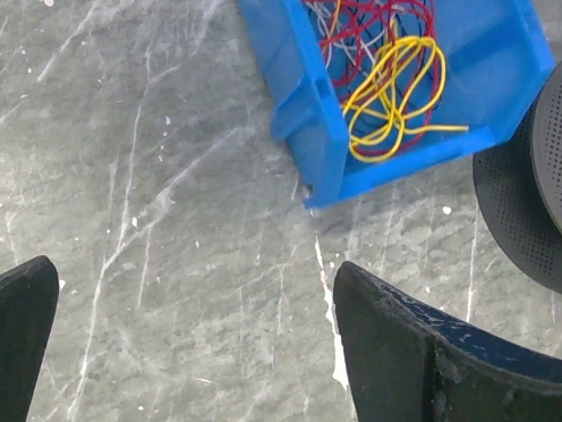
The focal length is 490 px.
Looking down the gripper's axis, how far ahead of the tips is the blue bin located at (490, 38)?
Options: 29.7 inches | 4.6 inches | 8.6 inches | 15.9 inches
8.6 inches
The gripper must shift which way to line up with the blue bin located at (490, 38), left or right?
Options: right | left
right
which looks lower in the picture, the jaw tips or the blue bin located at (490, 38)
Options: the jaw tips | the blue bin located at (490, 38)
the jaw tips
